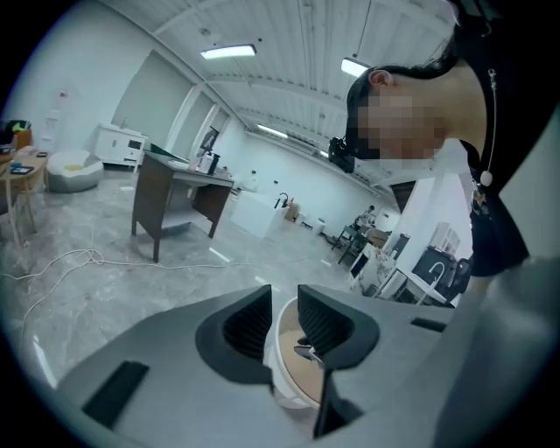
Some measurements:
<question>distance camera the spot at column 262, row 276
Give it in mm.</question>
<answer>Roughly 1277 mm.</answer>
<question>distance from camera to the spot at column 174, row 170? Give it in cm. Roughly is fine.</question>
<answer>Roughly 62 cm.</answer>
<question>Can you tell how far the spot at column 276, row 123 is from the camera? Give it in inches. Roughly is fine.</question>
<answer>Roughly 135 in.</answer>
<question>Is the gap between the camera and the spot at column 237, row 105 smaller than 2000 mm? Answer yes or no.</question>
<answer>No.</answer>
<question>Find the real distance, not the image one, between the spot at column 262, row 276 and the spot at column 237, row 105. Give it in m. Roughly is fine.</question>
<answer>Roughly 4.86 m.</answer>
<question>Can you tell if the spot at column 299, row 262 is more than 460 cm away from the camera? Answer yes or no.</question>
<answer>No.</answer>
